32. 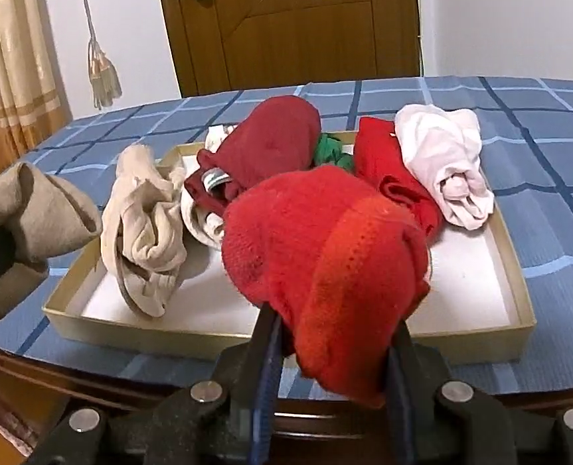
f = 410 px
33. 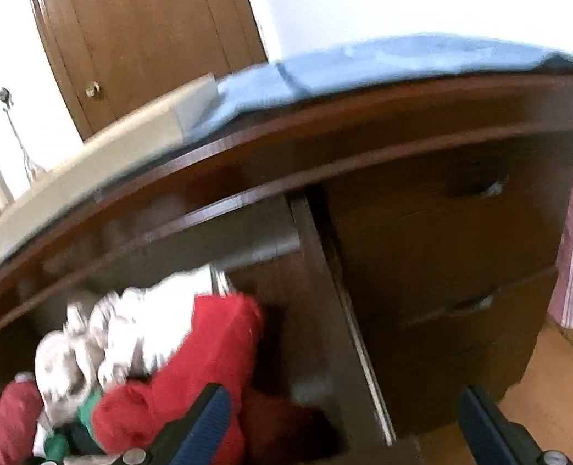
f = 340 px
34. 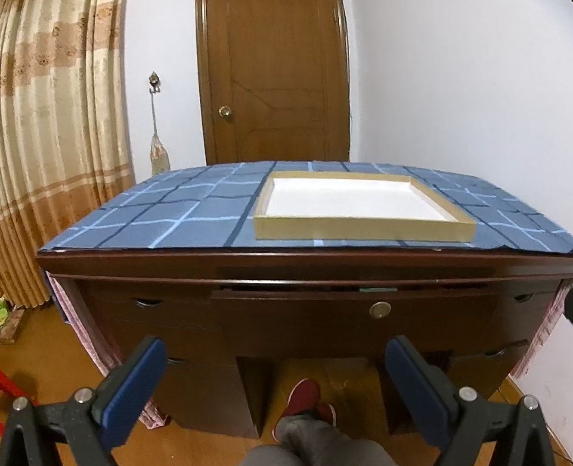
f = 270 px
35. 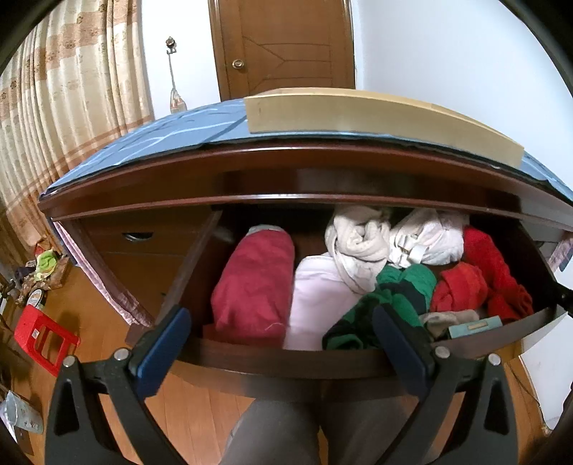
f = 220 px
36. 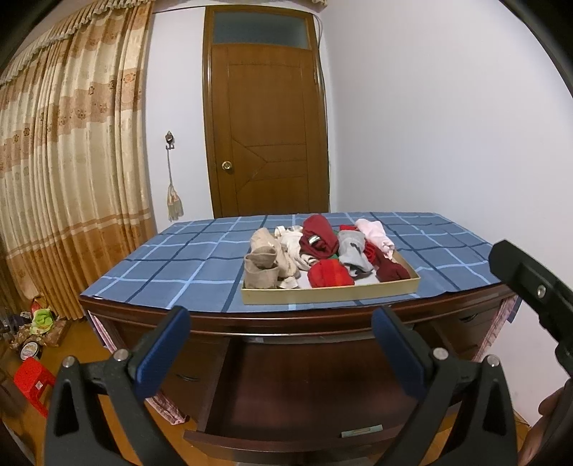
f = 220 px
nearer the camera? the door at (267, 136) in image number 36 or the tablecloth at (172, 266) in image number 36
The tablecloth.
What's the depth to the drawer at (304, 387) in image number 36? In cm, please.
About 34.5 centimeters.
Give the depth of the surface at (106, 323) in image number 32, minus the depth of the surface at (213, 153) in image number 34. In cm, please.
-127.2 centimeters.
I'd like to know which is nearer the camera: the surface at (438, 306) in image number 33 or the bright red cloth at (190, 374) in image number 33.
The bright red cloth at (190, 374) in image number 33.
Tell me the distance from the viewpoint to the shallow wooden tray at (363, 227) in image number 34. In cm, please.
About 31.2 centimeters.
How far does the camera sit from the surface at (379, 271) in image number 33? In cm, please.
About 34.7 centimeters.
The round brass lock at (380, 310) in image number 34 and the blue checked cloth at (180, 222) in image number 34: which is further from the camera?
The blue checked cloth.
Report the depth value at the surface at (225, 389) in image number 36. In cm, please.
About 31.1 centimeters.
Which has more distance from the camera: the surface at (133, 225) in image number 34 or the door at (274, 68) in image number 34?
The door at (274, 68) in image number 34.
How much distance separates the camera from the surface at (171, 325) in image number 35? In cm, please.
About 8.9 centimeters.
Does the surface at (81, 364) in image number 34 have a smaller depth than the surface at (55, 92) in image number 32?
Yes.
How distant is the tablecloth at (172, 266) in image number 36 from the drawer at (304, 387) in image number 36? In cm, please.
About 40.8 centimeters.
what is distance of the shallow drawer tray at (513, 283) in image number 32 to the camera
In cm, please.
About 21.3 centimeters.
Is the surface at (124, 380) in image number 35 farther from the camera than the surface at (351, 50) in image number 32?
No.
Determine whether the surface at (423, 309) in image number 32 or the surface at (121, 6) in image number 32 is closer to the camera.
The surface at (423, 309) in image number 32.
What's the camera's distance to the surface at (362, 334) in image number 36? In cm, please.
About 43.5 centimeters.
